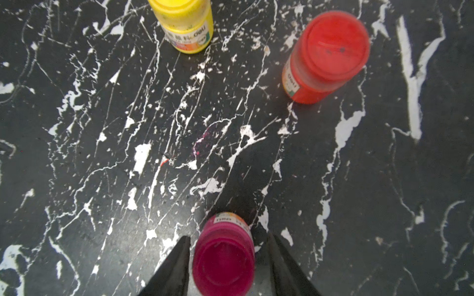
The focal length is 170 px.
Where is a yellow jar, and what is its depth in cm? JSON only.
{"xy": [185, 16], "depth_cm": 8.8}
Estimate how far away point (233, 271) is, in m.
0.082
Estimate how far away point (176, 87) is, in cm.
11.6
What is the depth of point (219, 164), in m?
0.113
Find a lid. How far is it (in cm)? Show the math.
Position in the image: (334, 45)
Endpoints: (302, 43), (369, 48)
Apparent span = √((369 − 302)² + (48 − 43)²) = 67 px
True span ≈ 3.2 cm
Depth = focal length × true span / apparent span = 170 × 3.2 / 67 = 8.1 cm
